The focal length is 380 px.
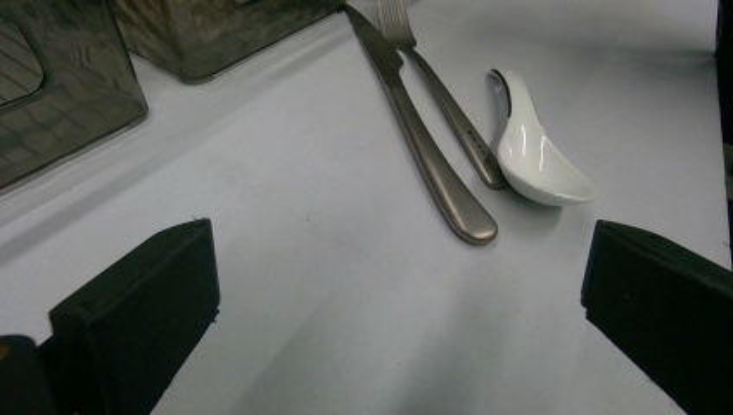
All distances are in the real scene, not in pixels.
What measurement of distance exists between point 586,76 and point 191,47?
0.260 meters

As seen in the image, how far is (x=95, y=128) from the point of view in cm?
16.5

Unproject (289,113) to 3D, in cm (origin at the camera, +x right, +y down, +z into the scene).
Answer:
(-4.1, -5.0, 20.0)

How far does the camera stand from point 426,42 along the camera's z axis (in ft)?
0.891

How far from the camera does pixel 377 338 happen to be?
128mm

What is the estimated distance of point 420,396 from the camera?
0.387ft

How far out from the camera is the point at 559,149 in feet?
0.685

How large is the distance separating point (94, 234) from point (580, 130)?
0.251m

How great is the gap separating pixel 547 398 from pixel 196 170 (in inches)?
6.42

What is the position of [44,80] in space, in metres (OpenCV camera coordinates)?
(-0.121, -0.047, 0.139)

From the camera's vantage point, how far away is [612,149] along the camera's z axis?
0.705 ft

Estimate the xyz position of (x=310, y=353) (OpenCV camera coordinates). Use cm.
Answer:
(-1.8, 4.8, 12.2)

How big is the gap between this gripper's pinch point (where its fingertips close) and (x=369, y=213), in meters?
0.050

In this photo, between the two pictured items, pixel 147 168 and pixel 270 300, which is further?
pixel 147 168

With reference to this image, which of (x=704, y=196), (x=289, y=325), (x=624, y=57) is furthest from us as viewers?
(x=624, y=57)

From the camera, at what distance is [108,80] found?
0.521ft

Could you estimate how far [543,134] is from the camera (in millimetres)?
199

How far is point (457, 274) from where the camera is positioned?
149 mm

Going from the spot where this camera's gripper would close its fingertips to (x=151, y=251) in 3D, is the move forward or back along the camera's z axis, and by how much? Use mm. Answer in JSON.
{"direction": "back", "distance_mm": 45}

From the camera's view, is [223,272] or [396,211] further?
[396,211]

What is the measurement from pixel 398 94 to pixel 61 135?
0.530 ft

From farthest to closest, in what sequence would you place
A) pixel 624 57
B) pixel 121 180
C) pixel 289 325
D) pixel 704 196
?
pixel 624 57
pixel 704 196
pixel 121 180
pixel 289 325

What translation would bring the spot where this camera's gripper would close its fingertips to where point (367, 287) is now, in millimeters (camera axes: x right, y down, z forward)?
(-9, 23, 27)

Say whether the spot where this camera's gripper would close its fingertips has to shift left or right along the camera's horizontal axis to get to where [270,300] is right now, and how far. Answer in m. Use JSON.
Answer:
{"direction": "left", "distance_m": 0.044}

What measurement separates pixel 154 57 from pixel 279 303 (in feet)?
0.537

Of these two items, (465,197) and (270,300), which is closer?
(270,300)
